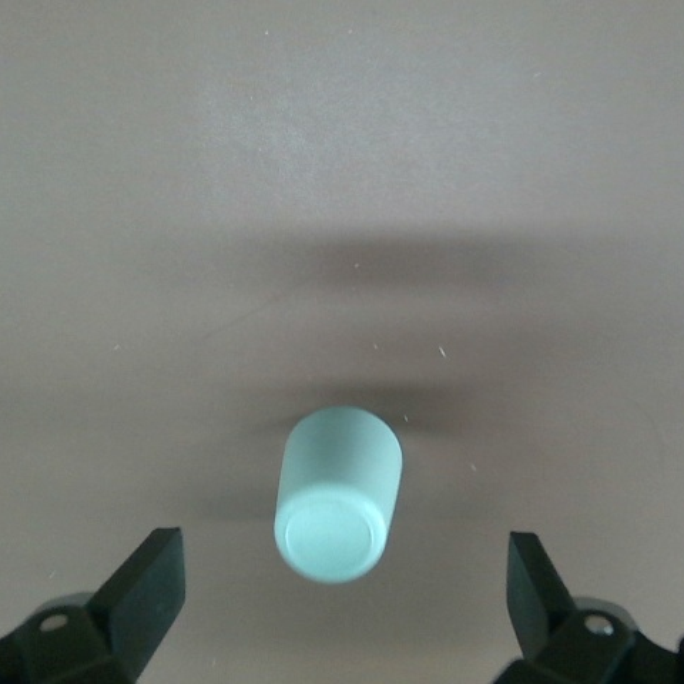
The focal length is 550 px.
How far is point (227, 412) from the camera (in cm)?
34.2
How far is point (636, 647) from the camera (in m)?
0.102
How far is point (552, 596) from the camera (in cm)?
11.6
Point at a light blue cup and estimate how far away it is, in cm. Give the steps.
Position in the image: (342, 455)
Endpoints: (322, 582), (351, 408)
Size in pixels = sqrt((351 - 322)^2 + (582 - 408)^2) = 176 px
Physical size: about 10.0 cm
Distance = focal length * physical size / size in pixels = 550 * 10.0 / 176 = 31.2 cm
